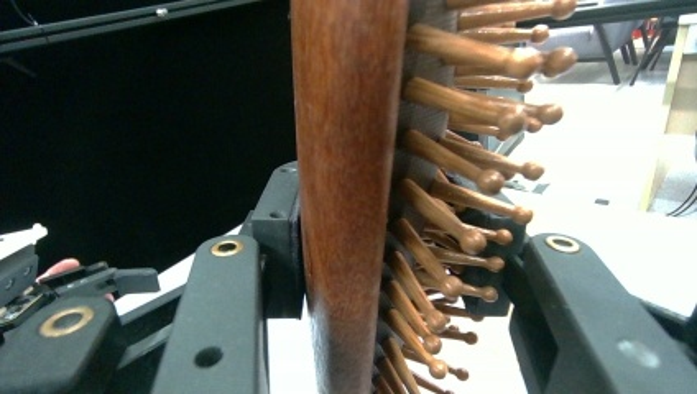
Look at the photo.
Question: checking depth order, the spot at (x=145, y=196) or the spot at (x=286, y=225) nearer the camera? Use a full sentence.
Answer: Of the spot at (x=145, y=196) and the spot at (x=286, y=225), nearest the camera position is the spot at (x=286, y=225).

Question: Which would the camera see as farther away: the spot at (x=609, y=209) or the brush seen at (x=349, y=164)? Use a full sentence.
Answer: For the spot at (x=609, y=209) versus the brush seen at (x=349, y=164), the deeper object is the spot at (x=609, y=209).

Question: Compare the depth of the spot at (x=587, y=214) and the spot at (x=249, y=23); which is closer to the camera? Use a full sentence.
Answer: Comparing the spot at (x=587, y=214) and the spot at (x=249, y=23), the smaller distance from the camera belongs to the spot at (x=587, y=214).

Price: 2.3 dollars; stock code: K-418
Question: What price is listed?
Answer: The listed price is 2.3 dollars.

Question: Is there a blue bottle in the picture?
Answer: No, there isn't.

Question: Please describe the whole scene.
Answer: A brown wooden brush with rounded wooden bristles stands upright between the dark grey jaws of a gripper. Behind it are a black area on the left and a bright white surface on the right. Some furniture legs are visible in the background at the top right.

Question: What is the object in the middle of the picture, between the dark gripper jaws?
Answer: A wooden hairbrush

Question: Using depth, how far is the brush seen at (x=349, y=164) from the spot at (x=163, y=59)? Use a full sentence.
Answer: The distance from the brush seen at (x=349, y=164) to the spot at (x=163, y=59) is 1173 mm.

